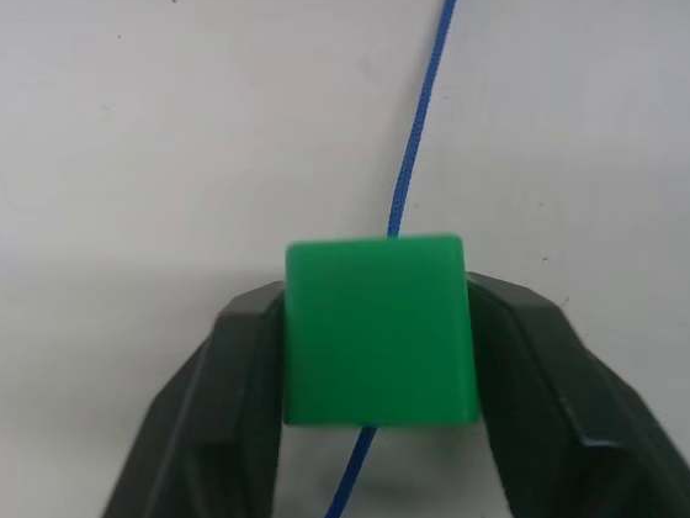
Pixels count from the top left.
Relative to the camera, is the surface at (550,149) farther off than the green block seen at (377,328)? Write 1 for yes and 0 for no.

1

Tell me: the surface at (238,311) or the surface at (422,156), which is nearer the camera?

the surface at (238,311)

Which is at less depth: the surface at (147,419) or the surface at (413,70)?

Going with the surface at (147,419).

Determine whether the surface at (382,62) or the surface at (212,333) is closer to the camera.

Going with the surface at (212,333).

